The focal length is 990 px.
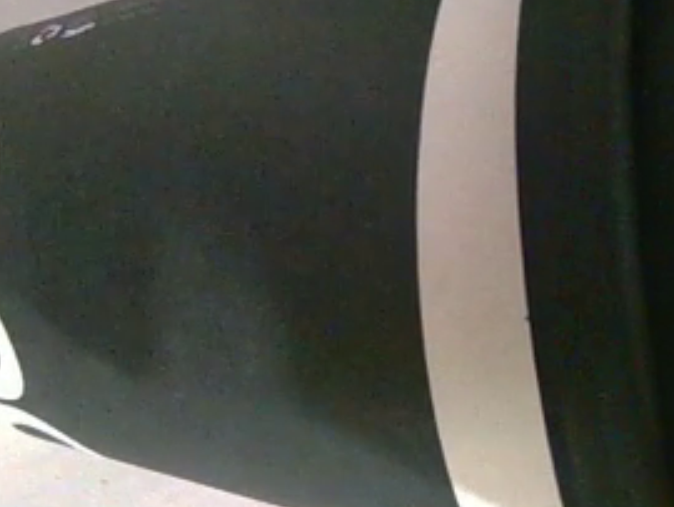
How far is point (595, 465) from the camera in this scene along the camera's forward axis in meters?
0.081

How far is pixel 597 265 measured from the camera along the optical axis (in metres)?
0.078

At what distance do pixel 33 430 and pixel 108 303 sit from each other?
1.55 inches

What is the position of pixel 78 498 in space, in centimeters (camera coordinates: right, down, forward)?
(-4.6, 4.4, 18.0)

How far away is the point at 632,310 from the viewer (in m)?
0.077

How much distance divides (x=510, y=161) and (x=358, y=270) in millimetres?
18

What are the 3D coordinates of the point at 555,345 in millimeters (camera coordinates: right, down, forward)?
(18, 7, 80)

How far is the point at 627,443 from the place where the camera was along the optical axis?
0.260 ft

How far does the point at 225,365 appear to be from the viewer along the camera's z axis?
104 mm

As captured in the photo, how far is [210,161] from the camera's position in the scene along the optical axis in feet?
0.334

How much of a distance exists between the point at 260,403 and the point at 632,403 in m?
0.040

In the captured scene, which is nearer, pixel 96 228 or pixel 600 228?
pixel 600 228

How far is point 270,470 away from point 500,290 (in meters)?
0.040

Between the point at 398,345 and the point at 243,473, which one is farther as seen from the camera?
the point at 243,473

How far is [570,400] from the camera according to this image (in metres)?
0.080

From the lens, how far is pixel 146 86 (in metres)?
0.111

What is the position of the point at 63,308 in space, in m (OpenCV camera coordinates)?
(-0.032, 0.006, 0.116)

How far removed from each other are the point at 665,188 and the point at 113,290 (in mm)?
61

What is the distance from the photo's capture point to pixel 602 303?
7.8 centimetres
